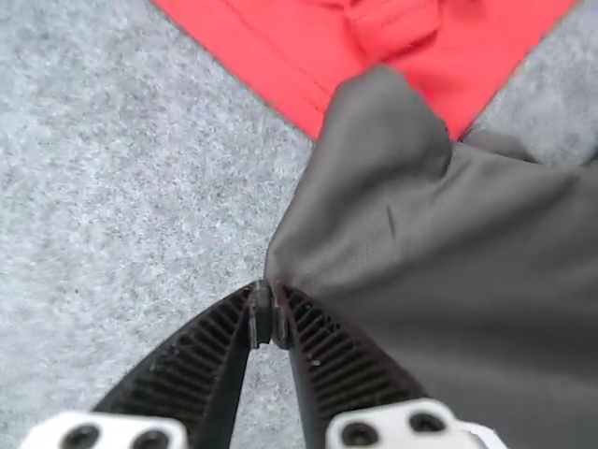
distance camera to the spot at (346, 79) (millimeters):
159
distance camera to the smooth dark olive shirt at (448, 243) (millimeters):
156
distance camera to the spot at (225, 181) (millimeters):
172
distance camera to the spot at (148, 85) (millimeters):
170
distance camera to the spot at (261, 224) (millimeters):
173
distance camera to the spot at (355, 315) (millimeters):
163
